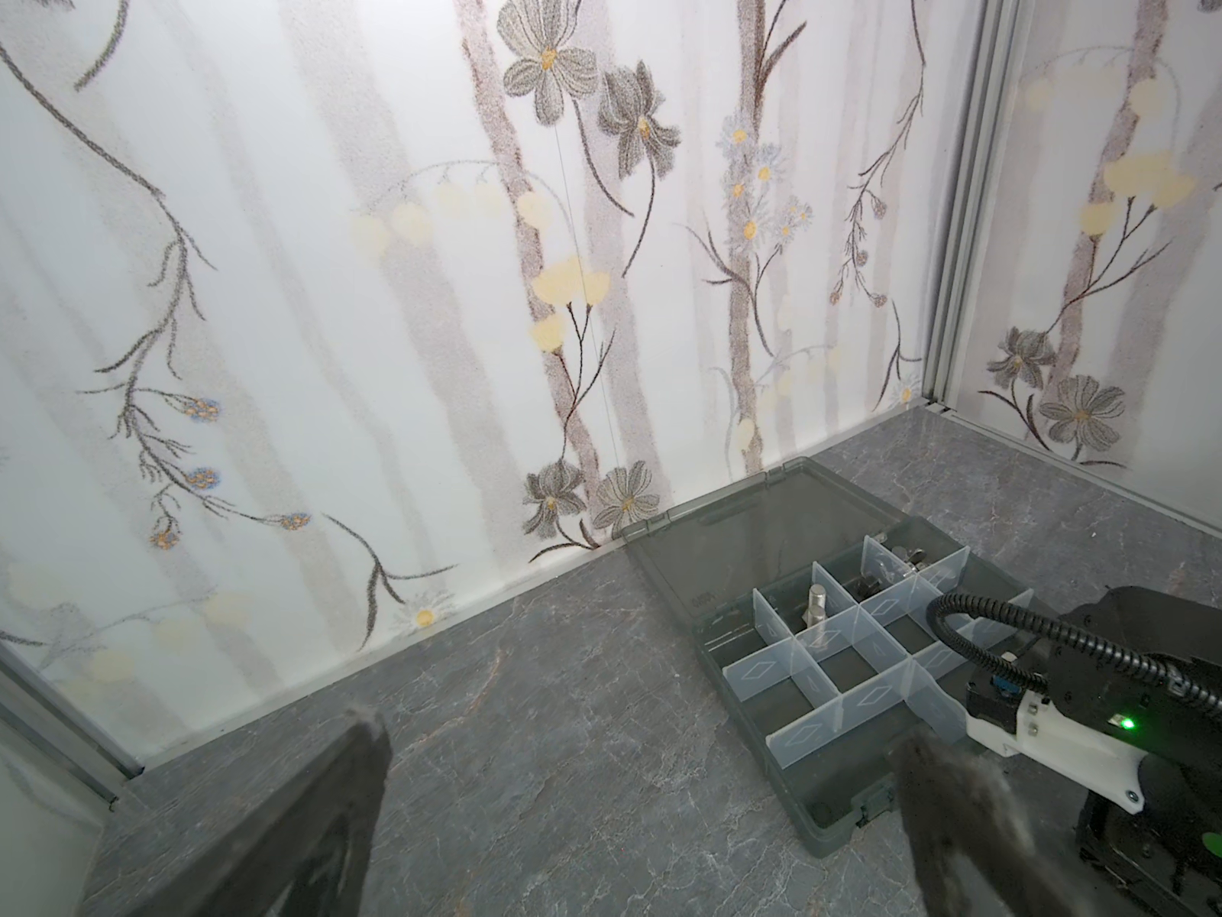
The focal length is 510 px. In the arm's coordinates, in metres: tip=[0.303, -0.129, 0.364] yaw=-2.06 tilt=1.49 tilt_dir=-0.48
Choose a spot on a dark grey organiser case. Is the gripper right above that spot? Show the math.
Dark grey organiser case: at (826, 834)
Where the gripper would land: below the image
Offset right in the image ≈ 0.093 m
Offset up in the image ≈ 0.116 m
Image right, in the arm's axes = (cos(yaw), sin(yaw)) = (cos(-2.06), sin(-2.06)) = (-0.470, -0.883)
Image up, in the arm's axes = (-sin(yaw), cos(yaw)) = (0.883, -0.470)
Move = offset right · image right + offset up · image up = 0.093 · (-0.470, -0.883) + 0.116 · (0.883, -0.470) = (0.059, -0.137) m
Goal = tip + move = (0.303, -0.129) + (0.059, -0.137) = (0.362, -0.266) m
Length of the move = √(0.059² + (-0.137)²) = 0.149 m
Lined up (within 0.02 m)? 0.149 ≥ 0.02, so no
